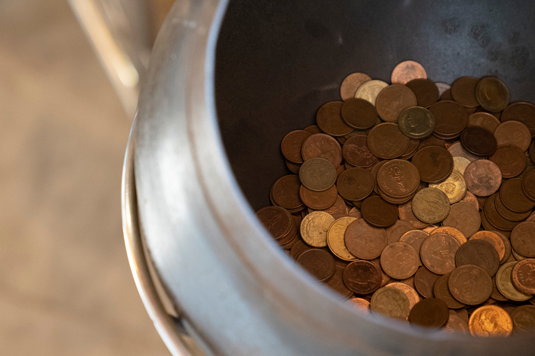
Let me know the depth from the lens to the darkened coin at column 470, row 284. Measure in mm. roughly 291mm
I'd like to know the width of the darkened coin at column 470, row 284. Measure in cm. roughly 2.1cm
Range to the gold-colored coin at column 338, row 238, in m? roughly 0.305m
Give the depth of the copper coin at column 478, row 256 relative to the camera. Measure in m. roughly 0.300m
